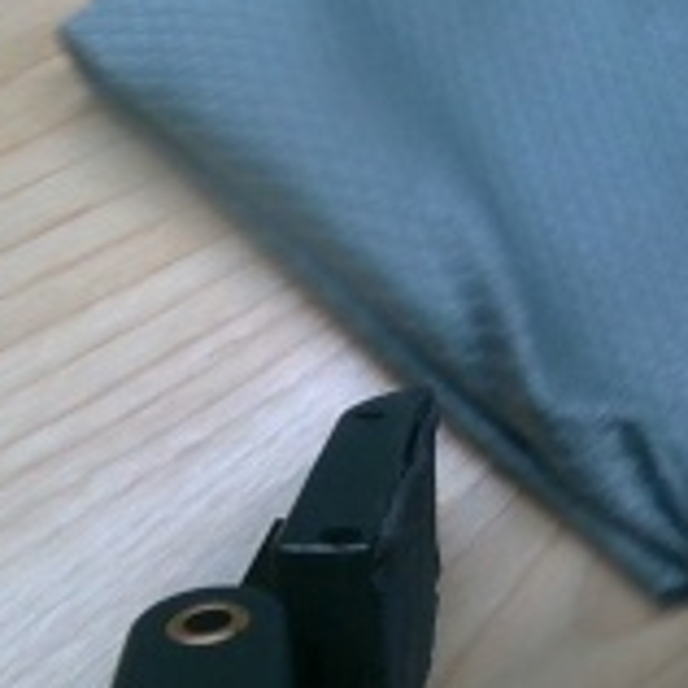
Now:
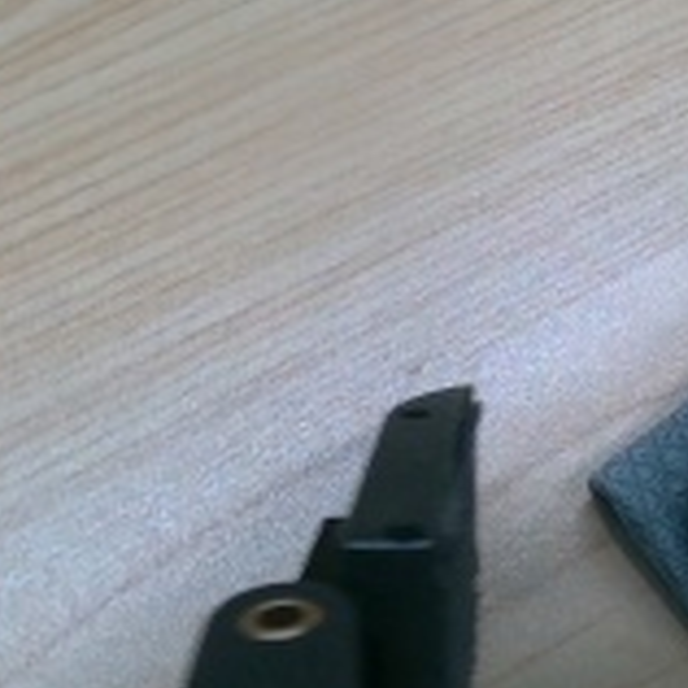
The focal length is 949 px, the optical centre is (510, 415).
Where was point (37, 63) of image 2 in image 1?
out of view
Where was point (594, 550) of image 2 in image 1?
[75, 118]
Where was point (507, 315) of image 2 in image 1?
out of view
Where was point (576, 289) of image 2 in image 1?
out of view
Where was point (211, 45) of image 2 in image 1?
out of view
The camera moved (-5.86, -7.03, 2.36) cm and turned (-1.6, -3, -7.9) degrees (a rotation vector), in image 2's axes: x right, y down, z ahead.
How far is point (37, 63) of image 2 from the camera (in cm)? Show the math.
Same point in image 1: out of view, so can't triangulate
Estimated depth ≈ 13.4 cm
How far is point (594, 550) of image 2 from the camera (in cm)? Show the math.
Same point in image 1: (75, 118)
Lens distortion: small
Without the rotation = (75, 118) rotated by (1.6, 3, 7.9) degrees = (175, 42)
Disparity in y = 42 − 550 = -508 px
Pixels from centre = 42 − 415 = -373 px
Depth = (focal length × move down − pixels from centre × move ahead) ÷ disparity = (949 × (-7.03) − (-373) × 2.36) ÷ (-508) = (-6671.47 − (-880.28)) ÷ (-508) = -5791.19 ÷ (-508) = 11.4 cm
